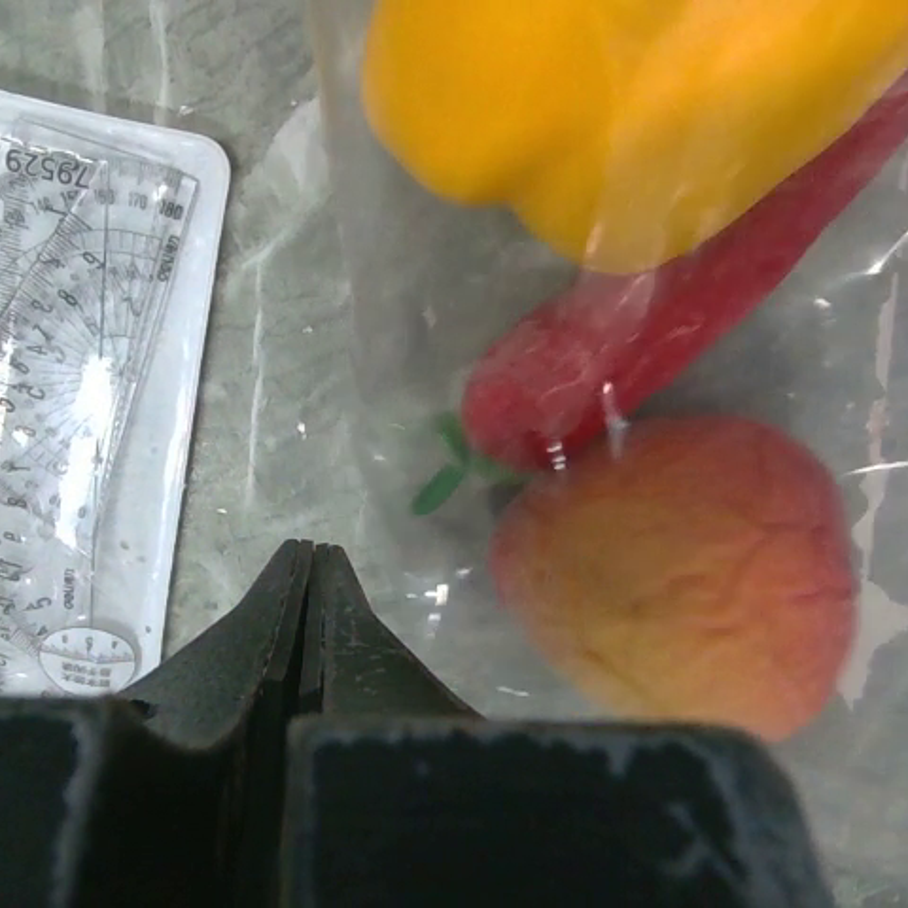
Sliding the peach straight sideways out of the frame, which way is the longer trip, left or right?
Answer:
left
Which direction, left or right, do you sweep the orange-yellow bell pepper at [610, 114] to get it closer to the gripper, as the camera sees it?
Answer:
left
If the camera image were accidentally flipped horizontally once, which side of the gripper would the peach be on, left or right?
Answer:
left
